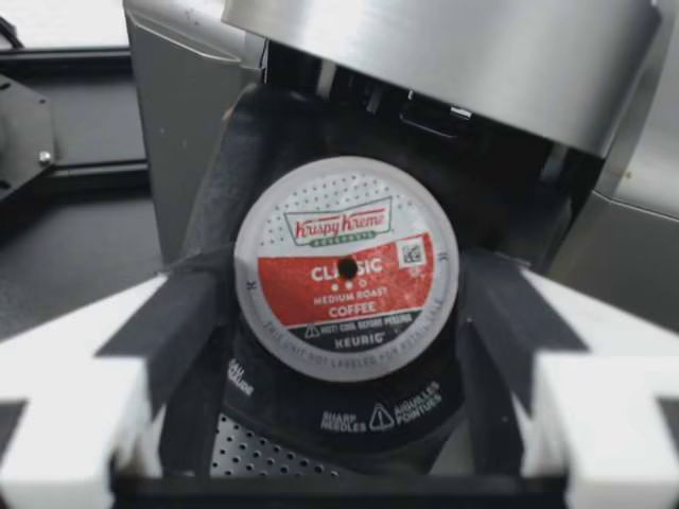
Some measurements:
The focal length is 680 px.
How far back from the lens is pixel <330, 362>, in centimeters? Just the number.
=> 11.8
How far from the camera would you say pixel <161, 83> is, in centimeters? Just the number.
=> 25.1
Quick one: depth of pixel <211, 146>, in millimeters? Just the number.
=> 262
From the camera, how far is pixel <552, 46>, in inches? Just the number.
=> 5.1
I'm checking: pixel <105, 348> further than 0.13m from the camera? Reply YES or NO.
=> NO.
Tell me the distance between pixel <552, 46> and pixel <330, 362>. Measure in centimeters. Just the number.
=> 7.3
